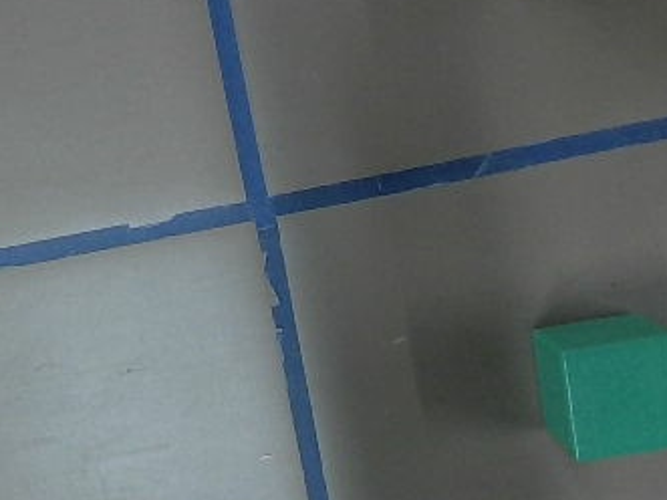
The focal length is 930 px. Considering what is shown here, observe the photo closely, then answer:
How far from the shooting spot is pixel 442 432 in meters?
0.45

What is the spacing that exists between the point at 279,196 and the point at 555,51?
13.8 centimetres

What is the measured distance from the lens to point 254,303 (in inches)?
17.32

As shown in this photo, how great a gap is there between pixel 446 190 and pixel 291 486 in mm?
160

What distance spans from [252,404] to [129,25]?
0.19m

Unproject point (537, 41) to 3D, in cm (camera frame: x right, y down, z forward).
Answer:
(8.9, -9.2, 43.4)

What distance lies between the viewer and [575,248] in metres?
0.45

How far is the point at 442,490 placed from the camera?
0.46m

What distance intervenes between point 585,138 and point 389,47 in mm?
97

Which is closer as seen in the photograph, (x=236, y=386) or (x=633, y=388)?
(x=633, y=388)

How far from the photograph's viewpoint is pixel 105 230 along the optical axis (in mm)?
432

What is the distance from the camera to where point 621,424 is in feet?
1.33

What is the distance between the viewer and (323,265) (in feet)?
1.44

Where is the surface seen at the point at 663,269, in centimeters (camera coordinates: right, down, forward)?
(15.1, 0.9, 44.9)

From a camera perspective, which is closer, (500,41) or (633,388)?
(633,388)

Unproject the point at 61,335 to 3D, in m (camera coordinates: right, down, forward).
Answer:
(-0.130, 0.041, 0.436)

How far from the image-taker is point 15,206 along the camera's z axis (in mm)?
428

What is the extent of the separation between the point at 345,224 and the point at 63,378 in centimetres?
15.4

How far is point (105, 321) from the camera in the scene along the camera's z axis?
1.433ft

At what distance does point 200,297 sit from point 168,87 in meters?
0.10
